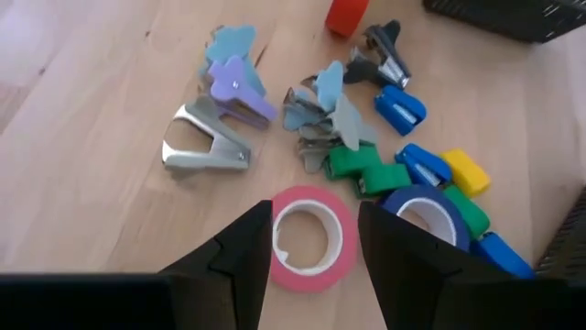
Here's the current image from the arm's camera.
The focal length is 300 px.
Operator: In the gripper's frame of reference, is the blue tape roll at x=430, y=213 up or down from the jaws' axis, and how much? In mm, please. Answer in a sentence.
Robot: The TCP, moving up or down in the gripper frame to center on the blue tape roll at x=430, y=213, needs to go 45 millimeters down.
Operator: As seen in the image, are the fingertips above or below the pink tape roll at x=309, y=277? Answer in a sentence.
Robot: The fingertips appear above the pink tape roll at x=309, y=277 in the image.
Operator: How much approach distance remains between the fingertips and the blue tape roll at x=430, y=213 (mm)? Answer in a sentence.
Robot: Along the gripper's pointing direction, the blue tape roll at x=430, y=213 lies ahead of the fingertips by 81 millimeters.
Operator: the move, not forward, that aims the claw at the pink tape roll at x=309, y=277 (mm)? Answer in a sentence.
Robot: To center the pink tape roll at x=309, y=277 on the tool axis, the gripper moves 1 millimeter left and 61 millimeters down.
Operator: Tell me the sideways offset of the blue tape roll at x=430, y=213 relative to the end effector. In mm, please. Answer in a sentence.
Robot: The horizontal offset in the image from the tool tip to the blue tape roll at x=430, y=213 is 83 millimeters right.
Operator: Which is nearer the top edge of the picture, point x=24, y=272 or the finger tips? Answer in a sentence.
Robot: The finger tips are closer to the top edge than point x=24, y=272.
